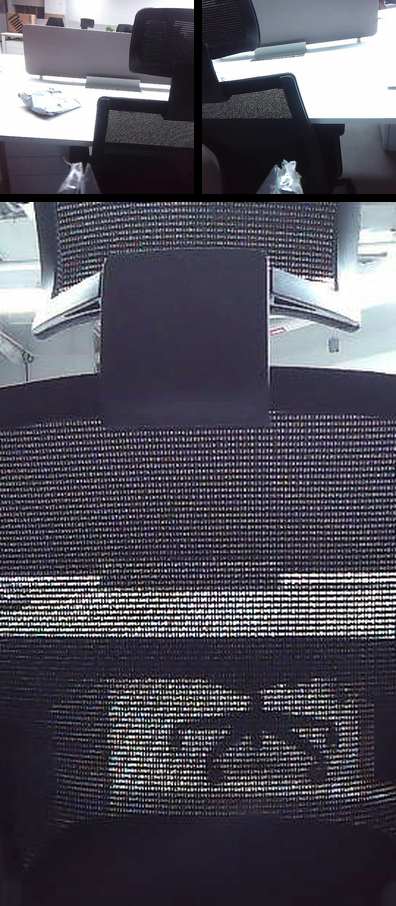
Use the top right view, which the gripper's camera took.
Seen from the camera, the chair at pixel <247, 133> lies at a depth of 58 cm.
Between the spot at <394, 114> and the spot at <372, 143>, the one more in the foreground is the spot at <394, 114>.
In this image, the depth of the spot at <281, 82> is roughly 42 cm.
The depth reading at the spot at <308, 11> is 108 cm.
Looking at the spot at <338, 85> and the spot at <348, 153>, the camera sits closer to the spot at <338, 85>.
